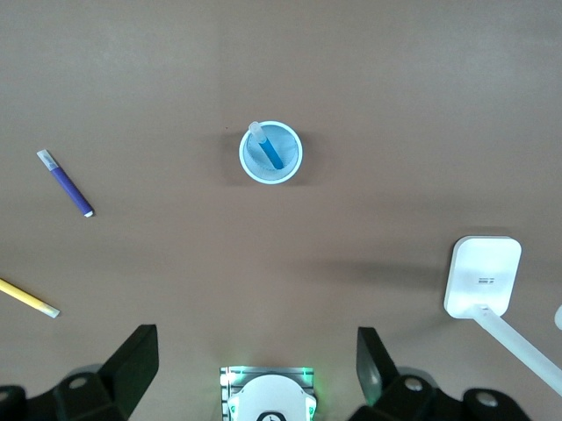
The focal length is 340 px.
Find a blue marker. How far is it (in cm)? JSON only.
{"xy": [57, 171], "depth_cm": 58.2}
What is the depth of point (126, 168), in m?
0.589
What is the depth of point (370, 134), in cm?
57.3
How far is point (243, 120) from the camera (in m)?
0.566
